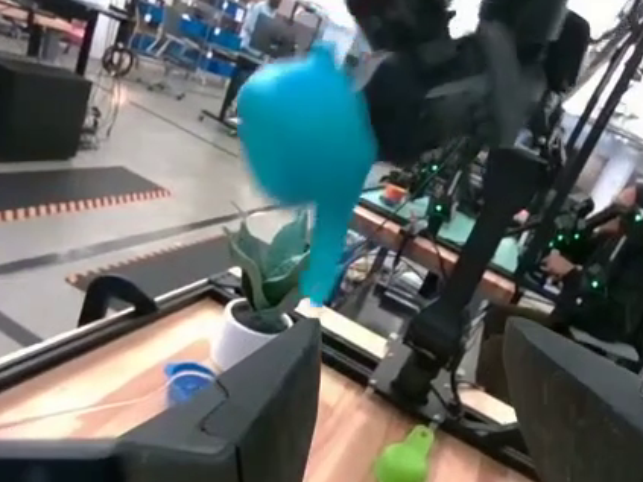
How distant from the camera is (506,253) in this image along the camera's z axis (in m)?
1.859

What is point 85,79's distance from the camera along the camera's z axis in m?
3.379

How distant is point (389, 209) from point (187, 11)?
14.118 ft

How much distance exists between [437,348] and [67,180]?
3.177 metres

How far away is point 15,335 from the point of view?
6.119 ft

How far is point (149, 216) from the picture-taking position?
3.227 m

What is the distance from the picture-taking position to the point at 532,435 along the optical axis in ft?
0.284

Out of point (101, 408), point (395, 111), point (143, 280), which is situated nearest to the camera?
point (395, 111)

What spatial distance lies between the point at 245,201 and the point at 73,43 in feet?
5.337

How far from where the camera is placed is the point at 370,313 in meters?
2.847

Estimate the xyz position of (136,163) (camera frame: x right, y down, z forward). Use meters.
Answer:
(-1.422, -0.599, 4.007)

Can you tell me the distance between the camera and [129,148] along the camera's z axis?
4295mm

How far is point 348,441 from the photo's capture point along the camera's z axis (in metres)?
0.644

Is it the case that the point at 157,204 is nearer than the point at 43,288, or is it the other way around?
the point at 43,288

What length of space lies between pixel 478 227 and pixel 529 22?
36.7 centimetres

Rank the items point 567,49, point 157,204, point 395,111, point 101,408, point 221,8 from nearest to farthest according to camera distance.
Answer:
point 395,111
point 567,49
point 101,408
point 157,204
point 221,8

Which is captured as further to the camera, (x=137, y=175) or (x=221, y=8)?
(x=221, y=8)

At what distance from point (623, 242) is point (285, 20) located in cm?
441.8

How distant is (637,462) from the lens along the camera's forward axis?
57 millimetres

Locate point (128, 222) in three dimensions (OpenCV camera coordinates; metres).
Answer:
(-1.130, -0.106, 3.053)

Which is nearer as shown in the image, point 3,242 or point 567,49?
point 567,49

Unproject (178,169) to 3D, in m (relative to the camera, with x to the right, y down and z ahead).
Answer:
(-1.174, -0.593, 4.274)

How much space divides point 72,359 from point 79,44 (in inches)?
146.63
